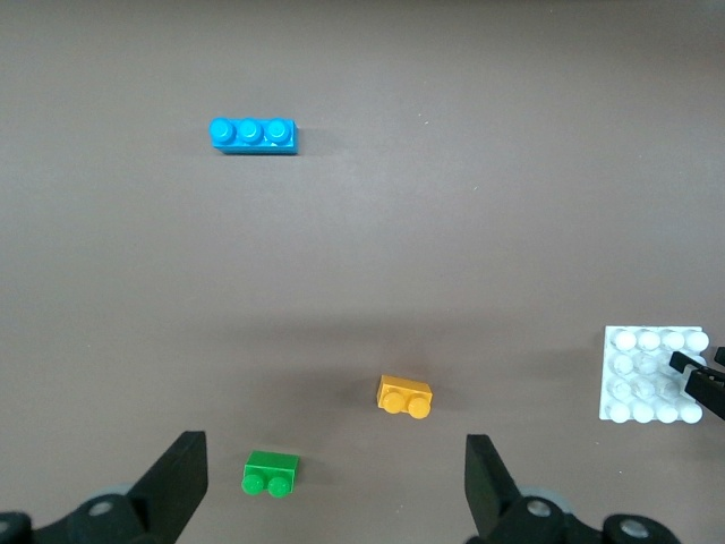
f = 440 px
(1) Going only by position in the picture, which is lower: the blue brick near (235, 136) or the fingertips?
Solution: the fingertips
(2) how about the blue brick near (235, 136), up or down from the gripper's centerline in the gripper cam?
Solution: up
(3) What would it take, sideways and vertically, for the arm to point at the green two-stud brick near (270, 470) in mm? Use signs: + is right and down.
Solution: -108, +208
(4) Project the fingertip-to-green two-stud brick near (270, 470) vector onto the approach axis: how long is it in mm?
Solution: 356
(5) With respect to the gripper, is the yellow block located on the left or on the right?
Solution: right
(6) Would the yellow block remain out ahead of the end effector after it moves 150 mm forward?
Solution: yep
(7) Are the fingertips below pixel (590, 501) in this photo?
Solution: nope
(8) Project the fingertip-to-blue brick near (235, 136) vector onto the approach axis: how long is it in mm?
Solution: 350
